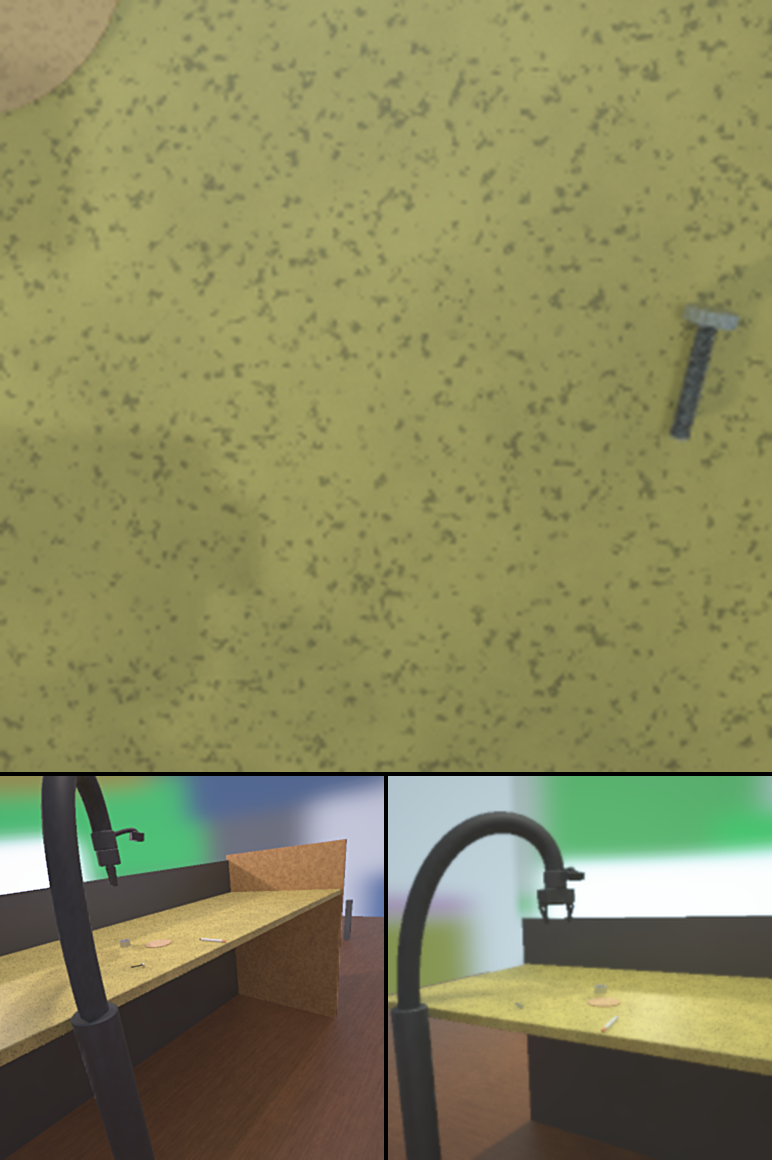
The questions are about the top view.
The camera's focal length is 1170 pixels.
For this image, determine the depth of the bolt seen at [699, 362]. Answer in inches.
About 14.1 in from the camera.
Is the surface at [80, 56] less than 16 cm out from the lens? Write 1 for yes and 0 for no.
0
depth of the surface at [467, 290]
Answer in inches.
Roughly 13.9 in from the viewpoint.
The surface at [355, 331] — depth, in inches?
The depth is 13.9 in.
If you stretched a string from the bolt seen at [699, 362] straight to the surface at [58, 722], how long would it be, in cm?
The distance is about 22.8 cm.
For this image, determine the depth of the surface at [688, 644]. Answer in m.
I'd say 0.394 m.
